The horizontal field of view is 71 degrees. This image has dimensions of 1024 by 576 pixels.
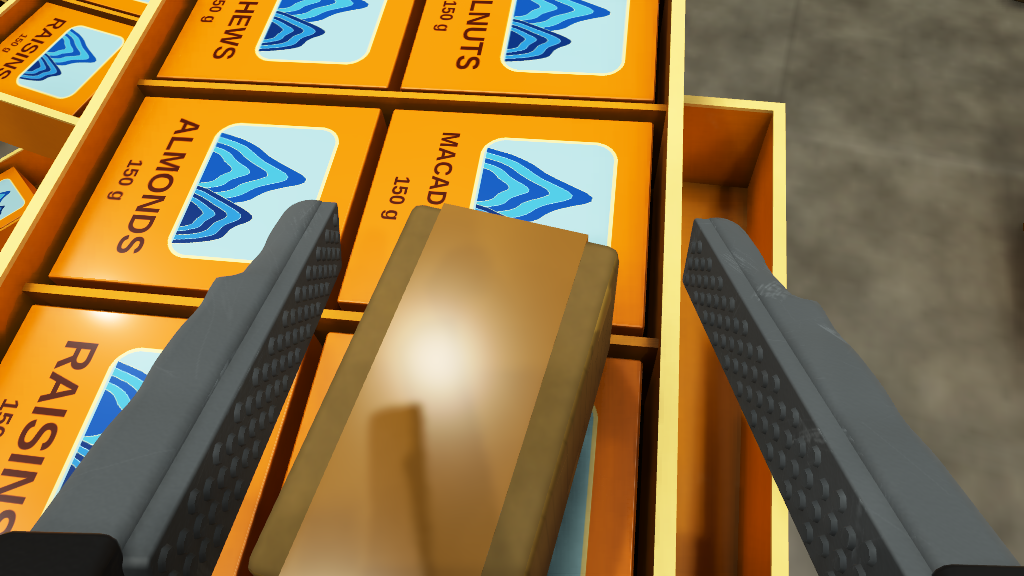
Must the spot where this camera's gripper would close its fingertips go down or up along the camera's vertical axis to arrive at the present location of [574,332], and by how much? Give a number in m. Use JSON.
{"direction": "down", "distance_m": 0.023}

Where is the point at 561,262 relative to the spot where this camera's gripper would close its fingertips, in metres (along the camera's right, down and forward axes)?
(0.014, 0.003, 0.050)

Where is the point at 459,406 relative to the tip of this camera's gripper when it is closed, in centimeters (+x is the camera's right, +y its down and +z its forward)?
(-1.5, 4.3, 2.9)

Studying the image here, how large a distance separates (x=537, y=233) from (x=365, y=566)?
107 mm

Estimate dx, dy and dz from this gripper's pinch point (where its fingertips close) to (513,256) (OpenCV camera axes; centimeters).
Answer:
(0.0, 0.1, 5.2)

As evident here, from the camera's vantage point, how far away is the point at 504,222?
0.742ft

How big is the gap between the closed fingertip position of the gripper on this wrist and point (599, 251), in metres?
0.057

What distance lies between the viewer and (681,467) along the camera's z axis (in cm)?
38.7

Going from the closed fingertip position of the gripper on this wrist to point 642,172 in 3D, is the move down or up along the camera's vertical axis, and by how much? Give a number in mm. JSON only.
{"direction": "up", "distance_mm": 42}

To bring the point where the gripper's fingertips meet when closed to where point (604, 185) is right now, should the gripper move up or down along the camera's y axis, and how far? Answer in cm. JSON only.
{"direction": "up", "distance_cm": 3.5}

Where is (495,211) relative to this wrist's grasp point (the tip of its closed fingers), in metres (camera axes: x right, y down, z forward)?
(-0.008, -0.023, 0.152)

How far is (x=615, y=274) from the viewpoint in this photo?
0.718 ft

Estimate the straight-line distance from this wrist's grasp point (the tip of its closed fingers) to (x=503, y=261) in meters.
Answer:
0.051

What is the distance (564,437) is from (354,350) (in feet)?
0.215

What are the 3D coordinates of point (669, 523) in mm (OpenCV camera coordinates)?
(51, 76, 231)

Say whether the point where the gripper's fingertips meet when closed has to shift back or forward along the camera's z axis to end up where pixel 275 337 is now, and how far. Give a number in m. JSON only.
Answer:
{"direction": "back", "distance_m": 0.050}

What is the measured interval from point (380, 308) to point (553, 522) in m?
0.081

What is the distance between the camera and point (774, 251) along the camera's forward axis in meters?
0.369

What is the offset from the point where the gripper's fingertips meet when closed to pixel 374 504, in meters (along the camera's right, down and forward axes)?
(-0.036, 0.066, 0.017)

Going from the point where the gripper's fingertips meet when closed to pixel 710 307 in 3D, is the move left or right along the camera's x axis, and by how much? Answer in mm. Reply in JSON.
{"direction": "right", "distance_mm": 41}
